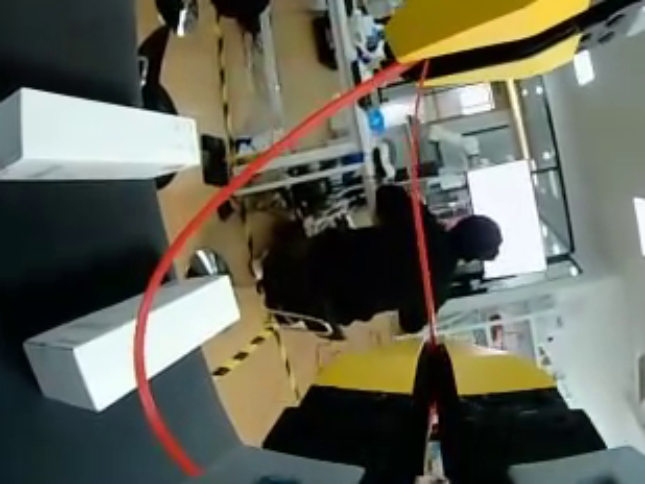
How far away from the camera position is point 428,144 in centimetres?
324.0

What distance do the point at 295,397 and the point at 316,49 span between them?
2939 mm

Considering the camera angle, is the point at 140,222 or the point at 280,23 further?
the point at 280,23

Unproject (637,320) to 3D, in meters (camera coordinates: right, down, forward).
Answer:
(3.157, 0.989, 3.693)

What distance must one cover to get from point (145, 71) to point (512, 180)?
1.899m

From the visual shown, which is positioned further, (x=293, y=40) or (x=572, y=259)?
(x=572, y=259)

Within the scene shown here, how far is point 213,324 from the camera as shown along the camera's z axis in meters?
0.547

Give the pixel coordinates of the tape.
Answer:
[418, 207]

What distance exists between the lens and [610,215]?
13.364 ft

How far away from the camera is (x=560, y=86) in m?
4.806

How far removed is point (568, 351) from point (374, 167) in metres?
3.917

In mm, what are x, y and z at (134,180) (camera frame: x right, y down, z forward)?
(-274, -74, 591)

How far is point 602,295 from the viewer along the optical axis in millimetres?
4239

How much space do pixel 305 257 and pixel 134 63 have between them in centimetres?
118.4

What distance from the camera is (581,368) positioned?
440.8 centimetres

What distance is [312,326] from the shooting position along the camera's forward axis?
5.247ft

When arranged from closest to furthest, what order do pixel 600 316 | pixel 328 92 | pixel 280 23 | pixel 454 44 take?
pixel 454 44, pixel 280 23, pixel 328 92, pixel 600 316

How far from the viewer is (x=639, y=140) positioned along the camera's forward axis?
2863mm
